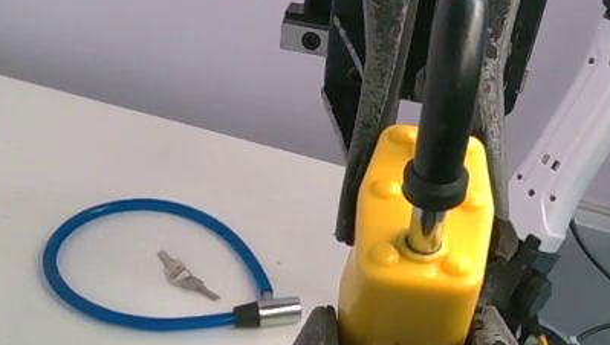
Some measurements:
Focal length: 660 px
The distance between the lens and point (149, 208) is 0.747 meters.
A string stretched from point (31, 209) to point (399, 19) would measure 0.654 meters.
Point (399, 19) has a depth from the camera of 0.152 meters.
The depth of point (31, 209) is 0.729 meters.
A string stretched from point (103, 63) to point (494, 127) would measure 0.867 meters.
